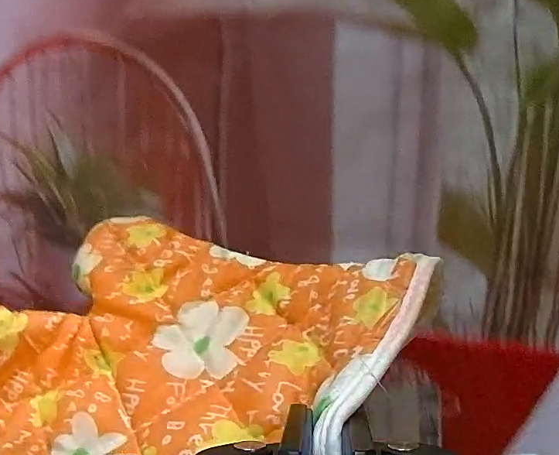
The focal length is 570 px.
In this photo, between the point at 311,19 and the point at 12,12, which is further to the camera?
the point at 12,12

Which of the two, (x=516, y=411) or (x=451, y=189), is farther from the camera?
(x=451, y=189)

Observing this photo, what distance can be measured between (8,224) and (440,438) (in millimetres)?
642

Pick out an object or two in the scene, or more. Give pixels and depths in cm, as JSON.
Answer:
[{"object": "red box", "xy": [500, 394], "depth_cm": 30.9}]

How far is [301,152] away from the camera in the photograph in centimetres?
50.7

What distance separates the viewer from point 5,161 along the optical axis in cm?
70.8

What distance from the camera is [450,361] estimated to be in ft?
1.036

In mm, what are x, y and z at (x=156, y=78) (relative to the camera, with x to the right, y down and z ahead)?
(-123, -149, 557)

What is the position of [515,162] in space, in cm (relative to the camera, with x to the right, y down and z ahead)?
(18.1, -5.3, 42.1)

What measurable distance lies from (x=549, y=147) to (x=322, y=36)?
205 mm

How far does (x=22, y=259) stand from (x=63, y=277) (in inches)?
3.44

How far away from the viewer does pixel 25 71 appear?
645 millimetres

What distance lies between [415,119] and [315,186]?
11.0 centimetres

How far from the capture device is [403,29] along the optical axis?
1.423ft

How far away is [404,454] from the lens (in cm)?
9.2

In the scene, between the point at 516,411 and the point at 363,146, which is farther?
the point at 363,146

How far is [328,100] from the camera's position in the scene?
1.578 ft

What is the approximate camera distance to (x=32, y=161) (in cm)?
68.1
